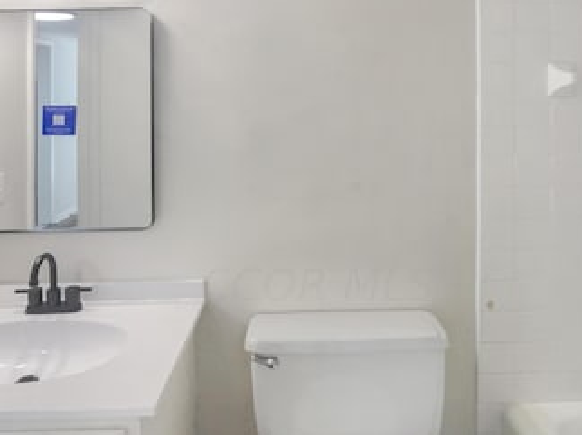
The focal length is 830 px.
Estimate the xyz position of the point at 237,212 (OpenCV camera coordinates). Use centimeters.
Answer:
(-16, -1, 255)

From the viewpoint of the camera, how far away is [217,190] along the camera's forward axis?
2.54 m

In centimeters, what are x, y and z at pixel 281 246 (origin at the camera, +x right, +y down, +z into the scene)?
(-3, 9, 256)

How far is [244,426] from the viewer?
2605 millimetres

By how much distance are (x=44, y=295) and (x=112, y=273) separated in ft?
0.71

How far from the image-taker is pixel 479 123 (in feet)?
8.31

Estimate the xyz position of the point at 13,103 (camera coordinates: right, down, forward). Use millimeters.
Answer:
(-810, -329, 2477)

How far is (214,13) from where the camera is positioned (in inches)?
99.2

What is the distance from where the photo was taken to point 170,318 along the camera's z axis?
2.30 m

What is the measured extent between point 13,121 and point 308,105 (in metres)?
0.87

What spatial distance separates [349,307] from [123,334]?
0.73m

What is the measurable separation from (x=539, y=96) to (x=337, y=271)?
2.67 ft

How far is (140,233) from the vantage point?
2543 mm

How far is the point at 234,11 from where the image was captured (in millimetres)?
2520

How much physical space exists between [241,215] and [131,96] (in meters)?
0.48

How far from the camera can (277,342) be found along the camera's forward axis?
2.24 m

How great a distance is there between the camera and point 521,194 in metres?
2.53

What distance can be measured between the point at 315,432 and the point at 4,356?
87cm
